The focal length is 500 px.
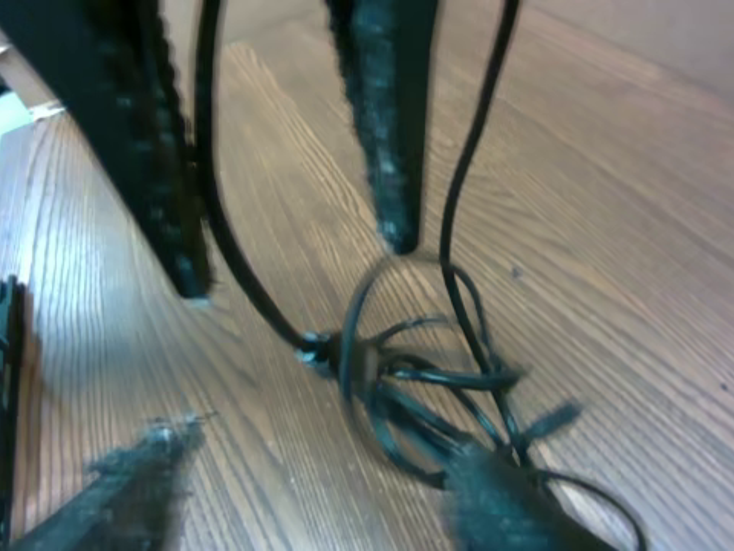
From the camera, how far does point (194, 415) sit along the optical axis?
1.249ft

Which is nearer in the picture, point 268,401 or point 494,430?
point 494,430

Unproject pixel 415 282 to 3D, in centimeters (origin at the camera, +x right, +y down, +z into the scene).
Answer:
(4.0, 0.6, 43.5)

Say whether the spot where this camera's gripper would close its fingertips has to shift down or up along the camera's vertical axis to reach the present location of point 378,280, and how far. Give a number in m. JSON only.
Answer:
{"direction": "up", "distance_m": 0.030}

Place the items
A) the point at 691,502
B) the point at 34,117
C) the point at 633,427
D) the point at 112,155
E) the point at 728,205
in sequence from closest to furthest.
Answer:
1. the point at 112,155
2. the point at 691,502
3. the point at 633,427
4. the point at 728,205
5. the point at 34,117

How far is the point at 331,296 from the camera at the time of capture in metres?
0.440

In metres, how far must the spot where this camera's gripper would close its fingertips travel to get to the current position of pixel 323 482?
0.264

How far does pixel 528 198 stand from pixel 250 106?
401 millimetres

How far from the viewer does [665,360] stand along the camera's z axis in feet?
1.184

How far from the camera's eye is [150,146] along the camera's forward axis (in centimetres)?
6.9

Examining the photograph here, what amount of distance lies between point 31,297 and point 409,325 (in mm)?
399

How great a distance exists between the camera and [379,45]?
6.9 cm

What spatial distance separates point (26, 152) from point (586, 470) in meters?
0.808

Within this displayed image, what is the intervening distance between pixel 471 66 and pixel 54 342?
58.1cm

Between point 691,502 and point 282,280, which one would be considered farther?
point 282,280

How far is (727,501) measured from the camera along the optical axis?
0.302 m

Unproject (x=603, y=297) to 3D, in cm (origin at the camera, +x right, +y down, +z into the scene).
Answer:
(18.2, 1.7, 40.1)

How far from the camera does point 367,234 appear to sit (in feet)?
1.580

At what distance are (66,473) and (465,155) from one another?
46.7cm

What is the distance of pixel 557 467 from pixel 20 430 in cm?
41.7

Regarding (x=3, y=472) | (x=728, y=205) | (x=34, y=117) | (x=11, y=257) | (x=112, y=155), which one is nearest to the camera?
(x=112, y=155)

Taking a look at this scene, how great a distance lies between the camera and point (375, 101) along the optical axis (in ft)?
0.240

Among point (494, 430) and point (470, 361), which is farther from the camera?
point (470, 361)

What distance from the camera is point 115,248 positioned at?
0.524 metres

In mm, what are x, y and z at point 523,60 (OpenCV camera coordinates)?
(195, -270, 638)

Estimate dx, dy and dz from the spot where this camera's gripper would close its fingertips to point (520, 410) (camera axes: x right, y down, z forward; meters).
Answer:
(0.113, 0.059, 0.257)

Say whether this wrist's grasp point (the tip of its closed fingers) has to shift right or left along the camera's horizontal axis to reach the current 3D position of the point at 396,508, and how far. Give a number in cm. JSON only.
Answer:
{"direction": "right", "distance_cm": 2.7}
